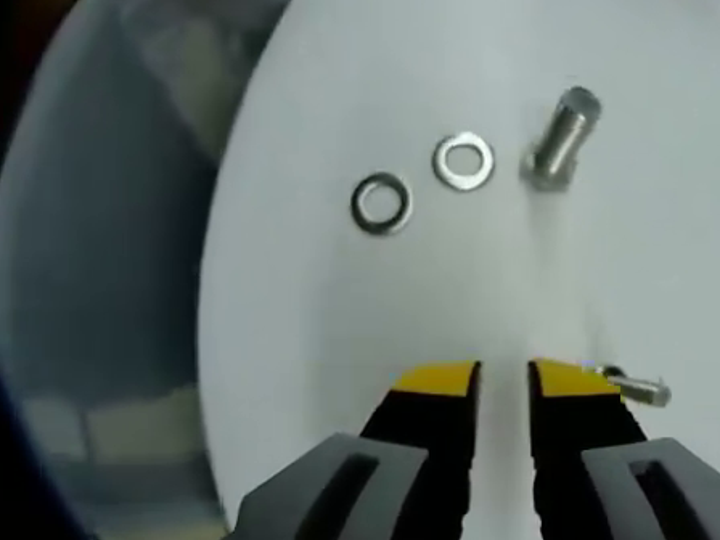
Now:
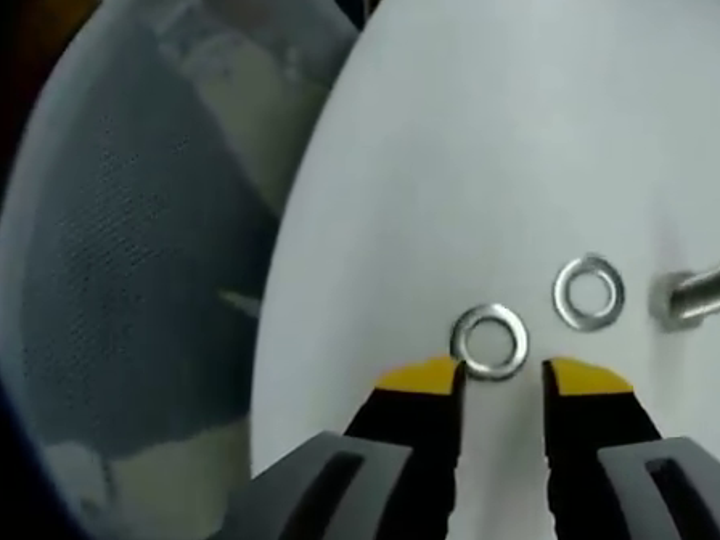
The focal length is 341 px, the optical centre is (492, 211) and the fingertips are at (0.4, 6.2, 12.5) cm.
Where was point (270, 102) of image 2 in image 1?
[216, 73]
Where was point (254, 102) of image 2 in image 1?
[204, 74]
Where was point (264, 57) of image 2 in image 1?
[212, 32]
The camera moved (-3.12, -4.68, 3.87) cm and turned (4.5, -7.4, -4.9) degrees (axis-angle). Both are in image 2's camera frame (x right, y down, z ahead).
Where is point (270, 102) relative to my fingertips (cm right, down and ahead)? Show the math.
In image 1: (216, 73)
Lens distortion: too large to triangulate
Depth ~ 18.6 cm
Right of the camera ~ -15.0 cm
Down from the camera ~ -7.4 cm
Offset = (right, down, depth) - fingertips = (-15.0, -7.4, 18.6) - (0.4, 6.2, 12.5) = (-15.4, -13.6, 6.1) cm
Would the fingertips close on that exact spot? no
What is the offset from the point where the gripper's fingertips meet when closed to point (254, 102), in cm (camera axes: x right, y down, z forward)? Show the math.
In image 1: (204, 74)
Lens distortion: too large to triangulate
Depth ~ 17.3 cm
Right of the camera ~ -15.4 cm
Down from the camera ~ -7.1 cm
Offset = (right, down, depth) - fingertips = (-15.4, -7.1, 17.3) - (0.4, 6.2, 12.5) = (-15.8, -13.3, 4.8) cm
Would the fingertips close on that exact spot? no
